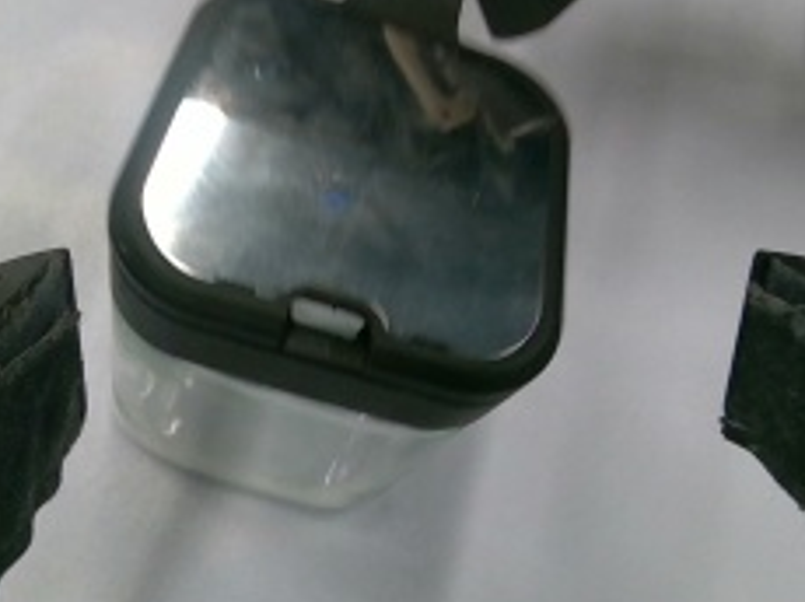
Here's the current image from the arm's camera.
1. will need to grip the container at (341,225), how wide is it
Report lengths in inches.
2.9 in
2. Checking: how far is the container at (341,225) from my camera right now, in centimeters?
12.2 cm
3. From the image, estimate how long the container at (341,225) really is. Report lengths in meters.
0.107 m
